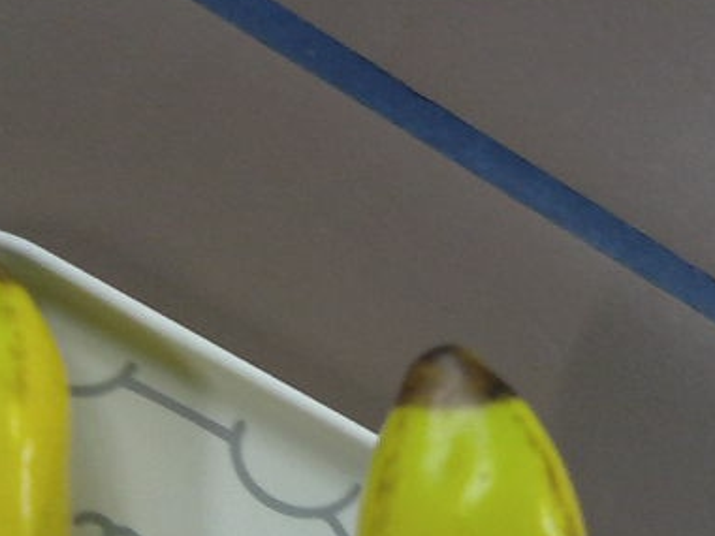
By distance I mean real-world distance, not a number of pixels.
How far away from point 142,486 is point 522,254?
9.9cm

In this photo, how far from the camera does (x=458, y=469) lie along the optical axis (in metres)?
0.131

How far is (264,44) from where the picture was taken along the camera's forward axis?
198 mm

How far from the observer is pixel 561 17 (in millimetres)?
212

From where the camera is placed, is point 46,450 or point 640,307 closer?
point 46,450

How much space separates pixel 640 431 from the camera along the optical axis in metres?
0.209

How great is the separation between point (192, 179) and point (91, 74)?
0.030m

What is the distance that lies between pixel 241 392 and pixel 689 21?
14.4 cm

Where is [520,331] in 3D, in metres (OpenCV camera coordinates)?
(0.038, 0.015, 0.204)

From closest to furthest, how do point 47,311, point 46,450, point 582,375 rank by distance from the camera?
point 46,450 → point 47,311 → point 582,375

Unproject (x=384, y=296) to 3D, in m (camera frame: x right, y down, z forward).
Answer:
(0.006, 0.006, 0.199)

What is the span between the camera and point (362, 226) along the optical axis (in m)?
0.199

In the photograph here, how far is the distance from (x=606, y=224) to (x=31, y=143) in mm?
132

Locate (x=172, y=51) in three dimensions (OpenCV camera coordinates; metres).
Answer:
(-0.040, -0.047, 0.194)

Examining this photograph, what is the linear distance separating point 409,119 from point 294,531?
0.096 m

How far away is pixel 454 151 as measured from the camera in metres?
0.205

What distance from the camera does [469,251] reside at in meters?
0.203

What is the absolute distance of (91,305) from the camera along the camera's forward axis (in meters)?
0.181

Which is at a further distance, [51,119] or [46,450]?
[51,119]

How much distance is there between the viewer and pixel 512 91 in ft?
0.684

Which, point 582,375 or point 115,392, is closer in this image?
point 115,392

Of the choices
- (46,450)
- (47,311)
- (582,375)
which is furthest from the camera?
(582,375)

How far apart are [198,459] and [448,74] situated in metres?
0.104
